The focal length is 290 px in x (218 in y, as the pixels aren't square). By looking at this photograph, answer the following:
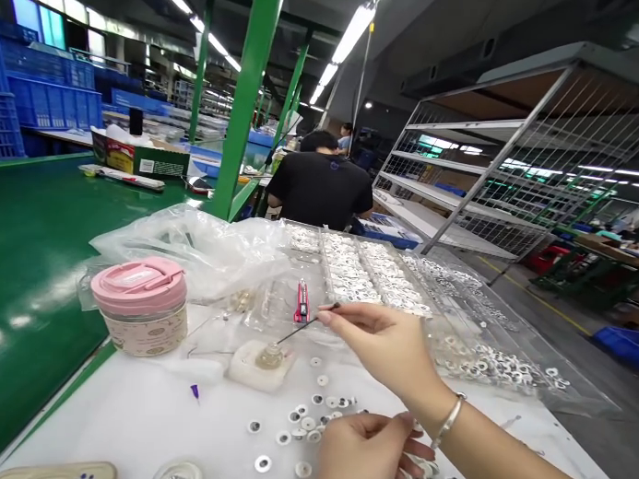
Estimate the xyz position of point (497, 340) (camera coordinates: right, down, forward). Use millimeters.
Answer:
(368, 279, 594)

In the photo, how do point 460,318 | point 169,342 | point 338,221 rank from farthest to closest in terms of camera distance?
1. point 338,221
2. point 460,318
3. point 169,342

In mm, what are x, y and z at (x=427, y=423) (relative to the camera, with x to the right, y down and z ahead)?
(81, 183, 199)

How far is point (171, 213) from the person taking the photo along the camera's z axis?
1.559ft

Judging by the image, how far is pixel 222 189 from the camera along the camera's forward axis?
711 millimetres

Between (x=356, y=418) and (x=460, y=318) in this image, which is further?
(x=460, y=318)

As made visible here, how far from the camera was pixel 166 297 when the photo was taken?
0.271 m

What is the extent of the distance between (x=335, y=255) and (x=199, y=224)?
0.307 m

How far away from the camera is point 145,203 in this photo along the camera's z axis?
111.7cm

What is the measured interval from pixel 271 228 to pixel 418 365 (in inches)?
14.92

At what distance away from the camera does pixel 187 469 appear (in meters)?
0.200

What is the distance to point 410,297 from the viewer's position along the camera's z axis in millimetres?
560

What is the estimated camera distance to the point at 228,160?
2.203 ft

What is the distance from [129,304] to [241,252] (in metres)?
0.204

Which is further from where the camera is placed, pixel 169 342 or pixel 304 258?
pixel 304 258

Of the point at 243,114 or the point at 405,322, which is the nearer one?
the point at 405,322

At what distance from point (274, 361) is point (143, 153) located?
1.083 metres

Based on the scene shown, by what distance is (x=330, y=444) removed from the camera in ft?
0.694

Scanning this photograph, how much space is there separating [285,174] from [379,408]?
1.126 m

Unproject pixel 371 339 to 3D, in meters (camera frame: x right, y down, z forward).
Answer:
(0.042, 0.109, 0.230)

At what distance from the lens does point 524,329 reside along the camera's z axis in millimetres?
673

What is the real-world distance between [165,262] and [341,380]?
28.9cm

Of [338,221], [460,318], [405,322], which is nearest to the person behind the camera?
[405,322]
